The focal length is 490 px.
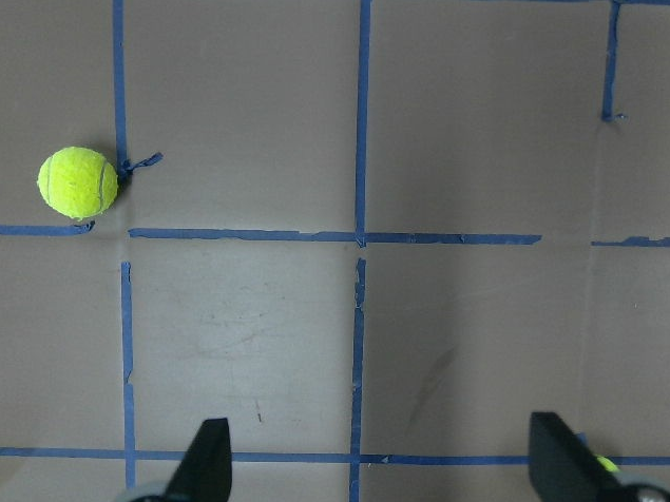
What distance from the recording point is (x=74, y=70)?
1.571 feet

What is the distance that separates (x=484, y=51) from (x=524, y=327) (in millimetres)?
283

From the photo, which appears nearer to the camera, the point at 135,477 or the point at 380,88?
the point at 380,88

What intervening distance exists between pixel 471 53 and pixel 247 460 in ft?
1.576

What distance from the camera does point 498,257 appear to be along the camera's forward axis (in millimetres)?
500

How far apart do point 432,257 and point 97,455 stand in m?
0.415

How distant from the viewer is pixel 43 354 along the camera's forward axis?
0.514 m

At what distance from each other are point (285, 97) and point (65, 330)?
33.1cm

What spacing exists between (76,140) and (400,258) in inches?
13.60

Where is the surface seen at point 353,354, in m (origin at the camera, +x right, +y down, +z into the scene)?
(0.020, 0.109, 0.513)

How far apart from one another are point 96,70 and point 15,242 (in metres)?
0.193

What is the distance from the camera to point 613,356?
512 mm

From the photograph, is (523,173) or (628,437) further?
(628,437)

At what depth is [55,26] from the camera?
474 millimetres

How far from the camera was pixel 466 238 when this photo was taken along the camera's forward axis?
49.8 centimetres

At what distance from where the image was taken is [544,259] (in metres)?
0.500

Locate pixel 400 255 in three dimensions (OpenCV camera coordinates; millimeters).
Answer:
(67, 5, 500)

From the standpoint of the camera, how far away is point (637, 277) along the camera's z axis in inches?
19.76

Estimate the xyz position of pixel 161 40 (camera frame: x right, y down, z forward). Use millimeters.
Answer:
(-168, -205, 475)

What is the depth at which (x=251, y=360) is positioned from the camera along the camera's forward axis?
0.514 meters

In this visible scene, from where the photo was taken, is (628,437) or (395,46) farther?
(628,437)
